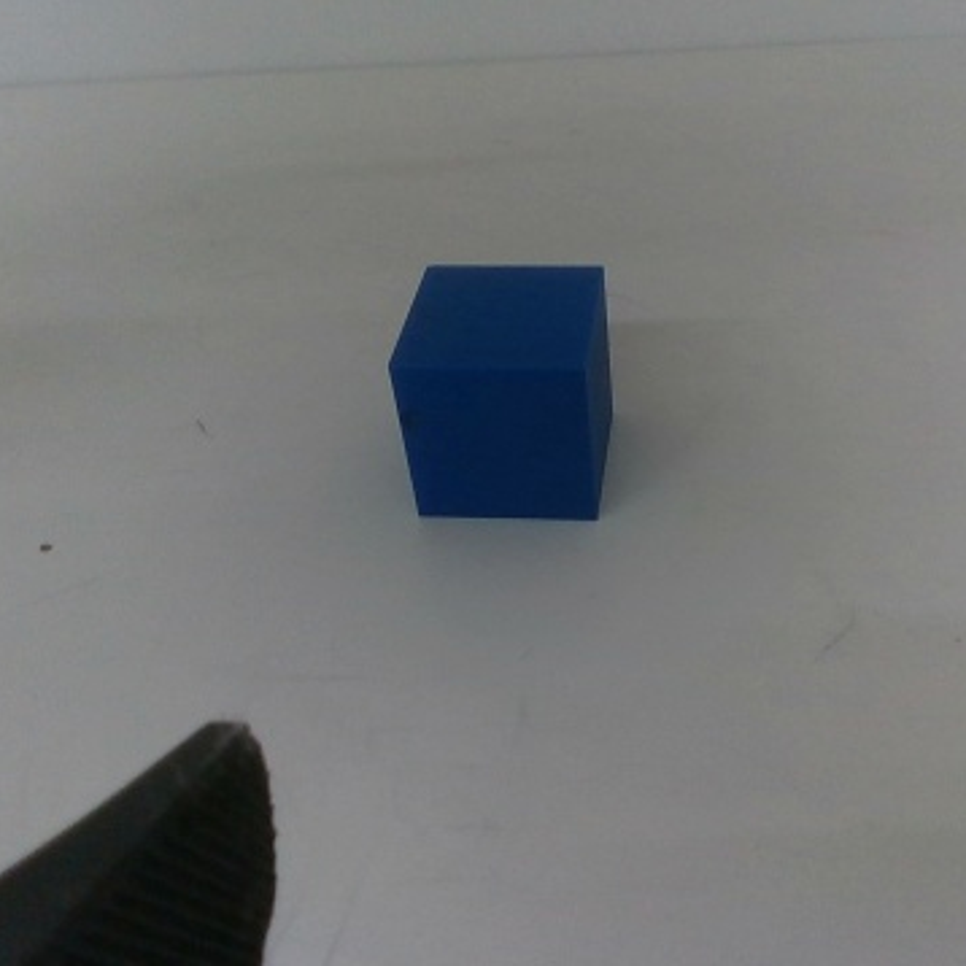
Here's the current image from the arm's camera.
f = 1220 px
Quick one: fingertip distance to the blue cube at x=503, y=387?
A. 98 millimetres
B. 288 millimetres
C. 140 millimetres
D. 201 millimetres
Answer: D
